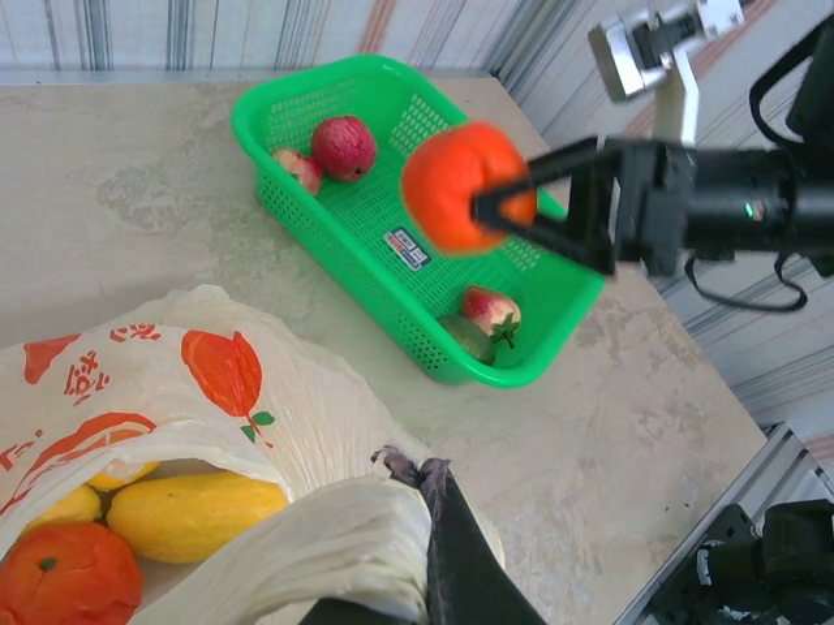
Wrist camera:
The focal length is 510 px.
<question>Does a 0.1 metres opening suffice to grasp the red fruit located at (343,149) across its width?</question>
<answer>yes</answer>
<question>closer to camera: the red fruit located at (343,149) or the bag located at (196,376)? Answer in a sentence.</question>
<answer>Comparing the red fruit located at (343,149) with the bag located at (196,376), the nearer to the camera is the bag.</answer>
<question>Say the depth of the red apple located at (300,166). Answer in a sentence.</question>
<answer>From the viewpoint of this photo, the red apple located at (300,166) is 0.505 metres away.</answer>
